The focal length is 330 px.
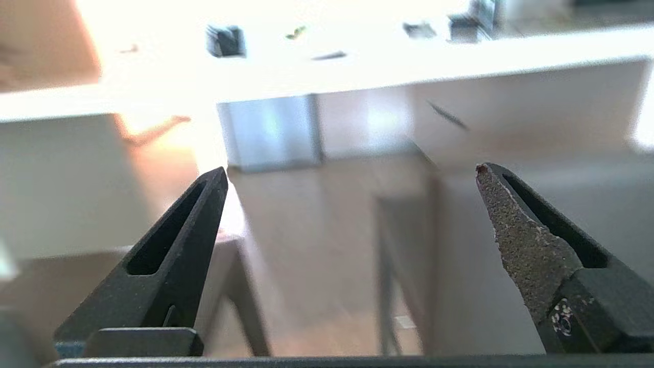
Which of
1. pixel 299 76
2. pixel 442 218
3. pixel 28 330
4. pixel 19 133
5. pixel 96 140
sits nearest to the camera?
pixel 442 218

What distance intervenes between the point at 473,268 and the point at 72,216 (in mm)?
1142

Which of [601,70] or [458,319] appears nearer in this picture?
[458,319]

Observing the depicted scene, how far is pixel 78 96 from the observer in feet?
1.965

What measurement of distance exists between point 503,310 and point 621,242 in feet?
0.382

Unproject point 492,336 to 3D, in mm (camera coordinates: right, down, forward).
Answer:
(167, 151, 335)

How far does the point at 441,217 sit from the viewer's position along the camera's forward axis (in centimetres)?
27.7

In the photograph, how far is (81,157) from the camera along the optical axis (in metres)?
1.043

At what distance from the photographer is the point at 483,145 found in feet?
4.331

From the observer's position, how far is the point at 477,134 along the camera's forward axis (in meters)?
1.352

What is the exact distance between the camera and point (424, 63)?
604mm

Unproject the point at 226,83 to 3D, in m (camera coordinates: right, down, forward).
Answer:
(-0.187, -0.190, 0.603)

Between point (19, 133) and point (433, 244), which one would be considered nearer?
point (433, 244)

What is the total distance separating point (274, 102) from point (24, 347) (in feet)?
6.482

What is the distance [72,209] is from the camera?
0.995 metres

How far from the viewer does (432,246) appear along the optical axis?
0.291 meters

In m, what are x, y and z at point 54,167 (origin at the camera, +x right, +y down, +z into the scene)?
(-0.783, -0.056, 0.937)

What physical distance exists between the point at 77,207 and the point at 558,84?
143.3 centimetres

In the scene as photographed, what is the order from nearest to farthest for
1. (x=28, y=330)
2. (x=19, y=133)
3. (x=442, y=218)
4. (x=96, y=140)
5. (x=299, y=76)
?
(x=442, y=218) < (x=28, y=330) < (x=299, y=76) < (x=19, y=133) < (x=96, y=140)

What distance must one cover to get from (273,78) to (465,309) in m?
0.486

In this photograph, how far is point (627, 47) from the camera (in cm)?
60.9

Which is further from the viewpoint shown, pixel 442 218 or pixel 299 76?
pixel 299 76

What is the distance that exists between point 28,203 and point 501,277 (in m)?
1.086
